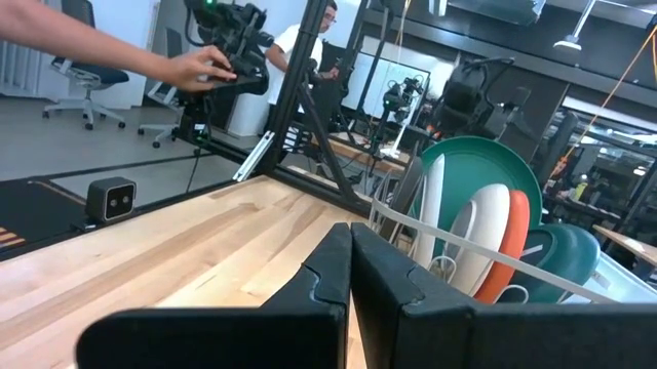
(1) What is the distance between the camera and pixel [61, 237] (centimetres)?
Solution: 36.6
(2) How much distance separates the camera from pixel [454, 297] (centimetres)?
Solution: 6.1
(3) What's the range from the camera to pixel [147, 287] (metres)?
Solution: 0.339
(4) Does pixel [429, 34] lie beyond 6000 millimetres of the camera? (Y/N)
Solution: N
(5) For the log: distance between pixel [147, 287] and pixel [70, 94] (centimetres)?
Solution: 396.2
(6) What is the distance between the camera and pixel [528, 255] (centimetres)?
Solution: 47.0
